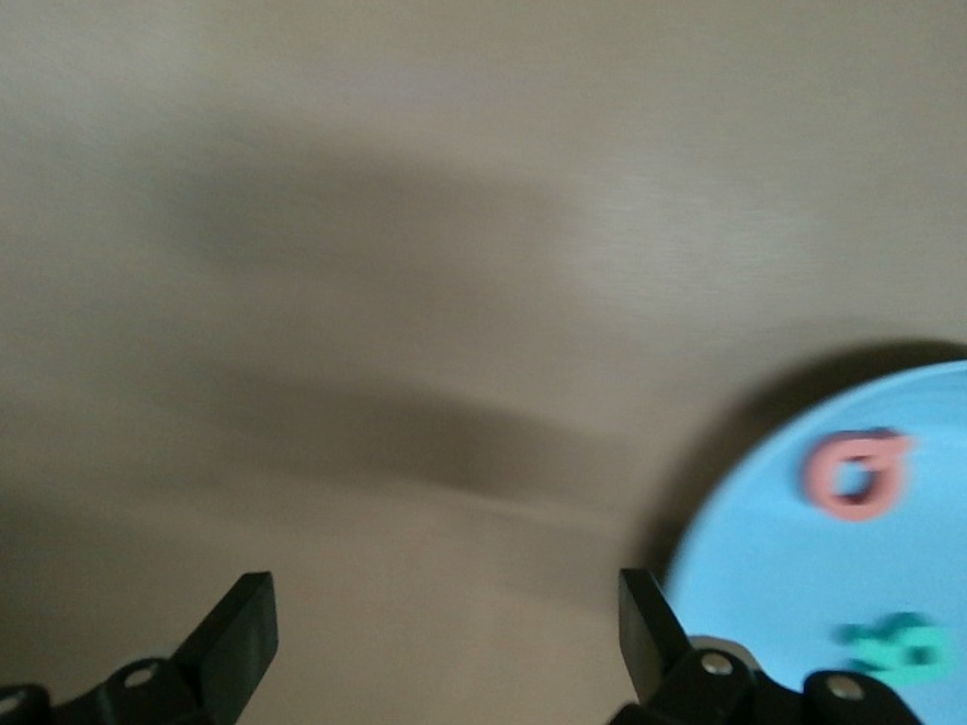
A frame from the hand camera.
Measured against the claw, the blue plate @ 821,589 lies right.
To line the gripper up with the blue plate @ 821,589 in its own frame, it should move 14 cm to the right and 3 cm down.
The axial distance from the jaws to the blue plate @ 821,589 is 5 cm.
